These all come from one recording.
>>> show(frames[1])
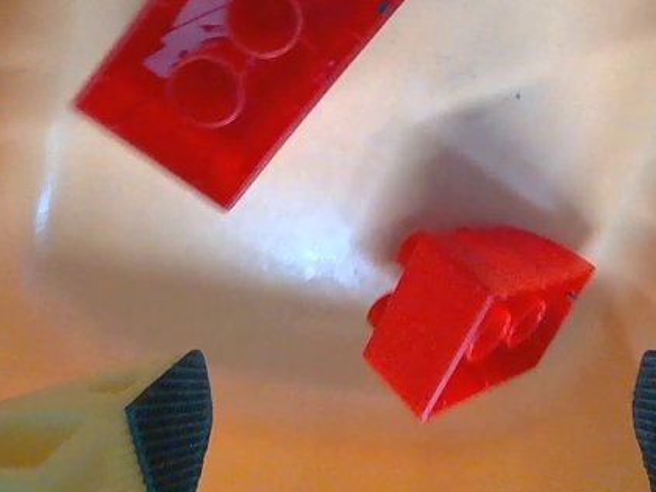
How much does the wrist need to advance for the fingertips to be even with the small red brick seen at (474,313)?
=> 22 millimeters
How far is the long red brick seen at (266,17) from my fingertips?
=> 63 millimeters
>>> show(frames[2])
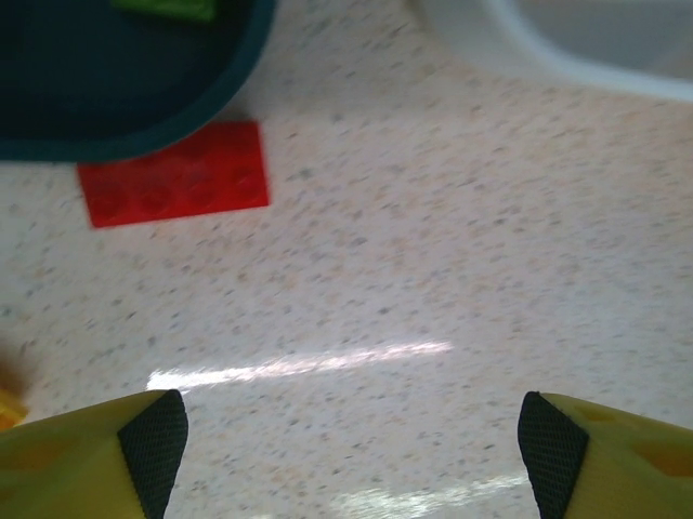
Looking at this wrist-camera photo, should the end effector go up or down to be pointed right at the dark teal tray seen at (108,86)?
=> up
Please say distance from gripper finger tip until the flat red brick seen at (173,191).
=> 102 millimeters
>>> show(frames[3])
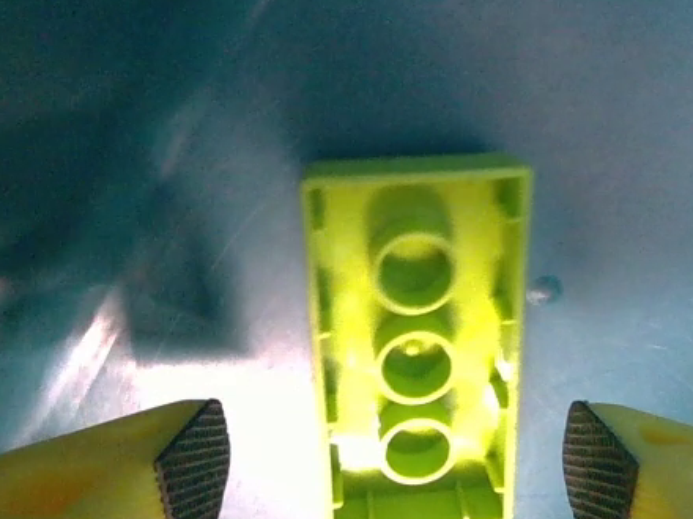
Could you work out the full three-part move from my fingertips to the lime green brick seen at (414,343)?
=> right 3 millimeters / up 10 millimeters / forward 9 millimeters
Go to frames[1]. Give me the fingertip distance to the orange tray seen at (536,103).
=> 68 millimeters
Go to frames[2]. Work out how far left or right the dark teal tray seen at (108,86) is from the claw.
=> left 88 millimeters
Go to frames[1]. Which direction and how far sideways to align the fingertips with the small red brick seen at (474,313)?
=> right 10 millimeters
